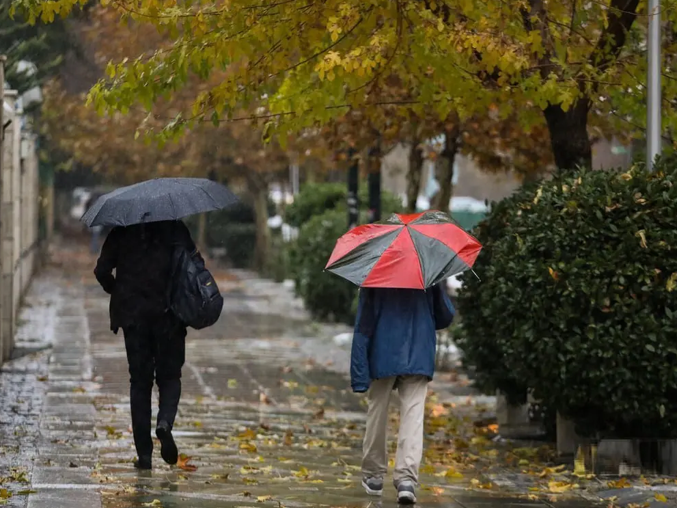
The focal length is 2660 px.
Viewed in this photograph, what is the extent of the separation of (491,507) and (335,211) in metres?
32.1

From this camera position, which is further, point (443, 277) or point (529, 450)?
point (529, 450)

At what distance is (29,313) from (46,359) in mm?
13450

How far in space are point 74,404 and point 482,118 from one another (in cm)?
759

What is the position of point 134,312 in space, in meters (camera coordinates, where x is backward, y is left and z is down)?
(-16.90, 1.30, 0.37)

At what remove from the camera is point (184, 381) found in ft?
93.2

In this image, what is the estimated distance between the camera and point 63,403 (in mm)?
23923

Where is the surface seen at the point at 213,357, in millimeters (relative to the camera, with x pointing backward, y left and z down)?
(-33710, 1583, 1306)

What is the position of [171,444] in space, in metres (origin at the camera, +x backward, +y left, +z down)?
(-17.02, 1.07, 1.22)

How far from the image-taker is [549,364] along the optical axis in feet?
59.5

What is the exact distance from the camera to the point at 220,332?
133 feet

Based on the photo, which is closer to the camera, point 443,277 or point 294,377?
point 443,277

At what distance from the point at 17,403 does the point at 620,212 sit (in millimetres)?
7596

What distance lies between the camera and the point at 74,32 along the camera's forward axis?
50.8 meters

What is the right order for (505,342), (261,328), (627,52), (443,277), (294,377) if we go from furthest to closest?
1. (261,328)
2. (294,377)
3. (627,52)
4. (505,342)
5. (443,277)

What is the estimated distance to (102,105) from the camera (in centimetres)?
2002

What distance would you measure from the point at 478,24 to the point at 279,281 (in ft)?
156

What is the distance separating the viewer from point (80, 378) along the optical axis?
27922mm

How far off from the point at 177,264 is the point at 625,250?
2.98 meters

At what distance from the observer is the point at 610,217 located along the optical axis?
17807 mm

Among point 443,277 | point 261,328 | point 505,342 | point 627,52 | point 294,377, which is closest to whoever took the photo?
point 443,277

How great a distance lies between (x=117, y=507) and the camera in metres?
14.9

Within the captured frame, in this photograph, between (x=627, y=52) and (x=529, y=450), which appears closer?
(x=529, y=450)
